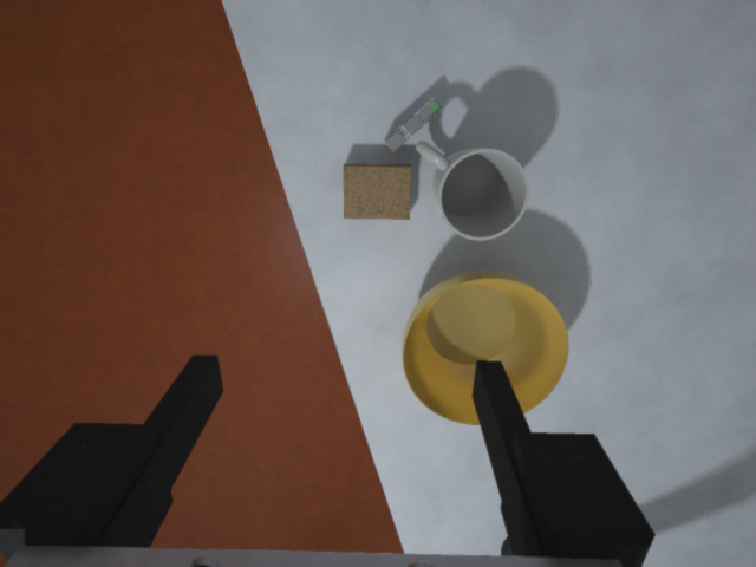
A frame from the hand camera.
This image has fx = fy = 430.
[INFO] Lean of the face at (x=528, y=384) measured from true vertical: 13°
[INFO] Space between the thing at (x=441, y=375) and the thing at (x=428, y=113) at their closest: 4.9 inches
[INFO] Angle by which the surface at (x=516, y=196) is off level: 89°
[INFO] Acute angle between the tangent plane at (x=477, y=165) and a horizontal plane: 0°
